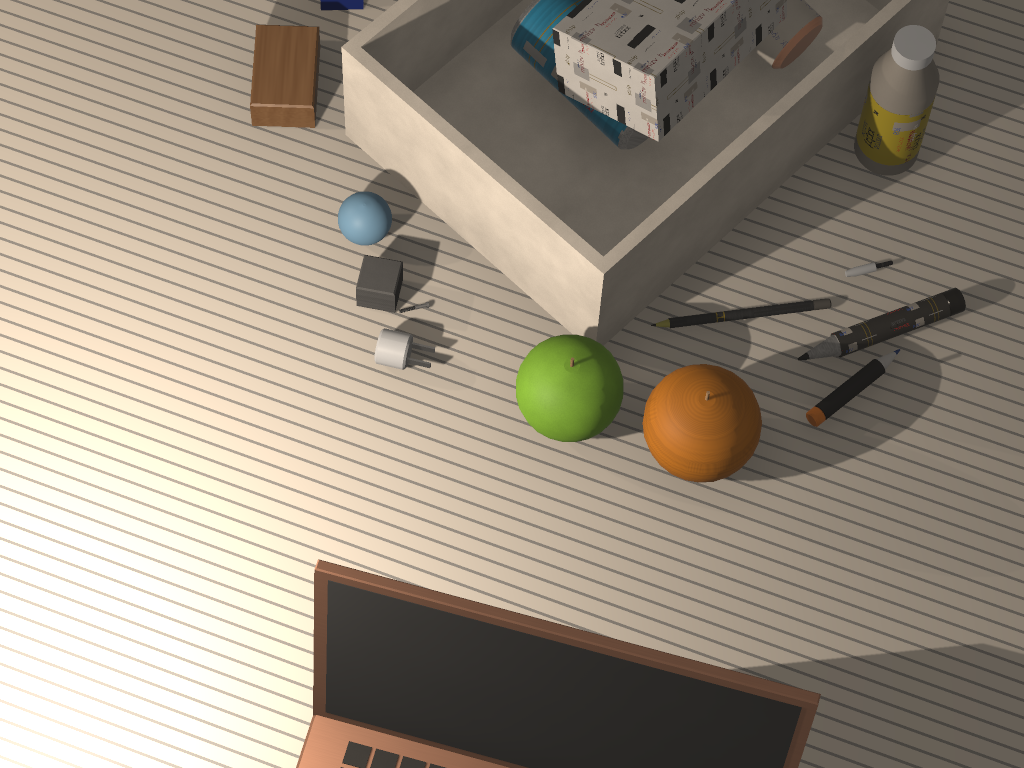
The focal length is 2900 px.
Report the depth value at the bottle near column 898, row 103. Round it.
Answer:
~2.1 metres
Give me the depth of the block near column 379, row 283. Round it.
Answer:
~2.1 metres
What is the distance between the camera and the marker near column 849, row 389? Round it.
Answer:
~2.1 metres
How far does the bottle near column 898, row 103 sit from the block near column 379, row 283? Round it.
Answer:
~0.4 metres
